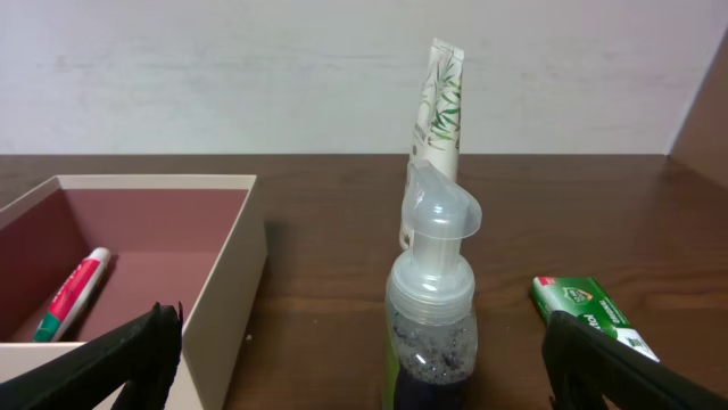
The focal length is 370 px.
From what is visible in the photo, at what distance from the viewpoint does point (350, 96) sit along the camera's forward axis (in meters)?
0.57

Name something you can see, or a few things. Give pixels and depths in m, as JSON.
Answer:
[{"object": "container", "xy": [222, 273], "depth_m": 0.246}, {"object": "pump bottle", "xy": [432, 308], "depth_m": 0.162}]

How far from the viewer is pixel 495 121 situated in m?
0.59

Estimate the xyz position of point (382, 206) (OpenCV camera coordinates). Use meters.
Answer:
(0.029, 0.004, 0.476)

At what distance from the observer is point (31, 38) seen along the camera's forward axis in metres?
0.52

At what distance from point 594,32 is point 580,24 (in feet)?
0.08

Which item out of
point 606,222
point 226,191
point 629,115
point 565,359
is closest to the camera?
point 565,359

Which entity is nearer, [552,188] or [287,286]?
[287,286]

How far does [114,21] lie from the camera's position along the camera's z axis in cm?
50.7

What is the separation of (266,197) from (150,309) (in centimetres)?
20.9

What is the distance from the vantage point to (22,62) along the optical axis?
1.751ft

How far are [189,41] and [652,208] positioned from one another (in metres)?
0.67

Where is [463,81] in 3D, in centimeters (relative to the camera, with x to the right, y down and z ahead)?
(15.7, -18.6, 56.2)

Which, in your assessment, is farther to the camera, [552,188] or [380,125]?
[380,125]

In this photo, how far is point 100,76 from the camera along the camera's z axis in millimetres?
546

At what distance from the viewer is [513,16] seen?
0.52 m

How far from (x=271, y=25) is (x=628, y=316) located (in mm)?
536

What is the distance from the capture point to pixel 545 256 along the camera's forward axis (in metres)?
0.39
